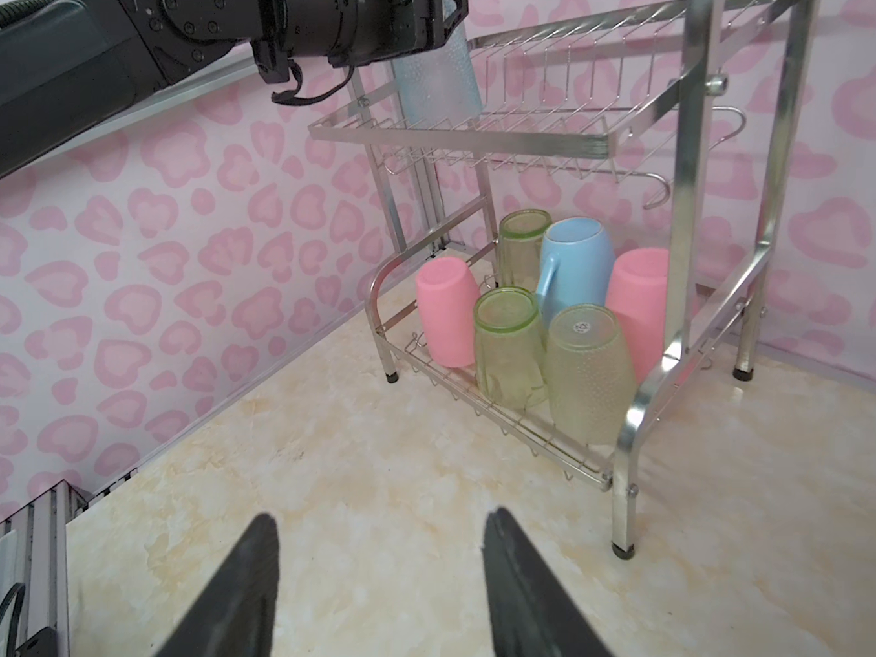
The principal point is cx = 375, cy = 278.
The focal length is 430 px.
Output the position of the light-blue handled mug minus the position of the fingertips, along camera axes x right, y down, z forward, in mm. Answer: (203, -87, 345)
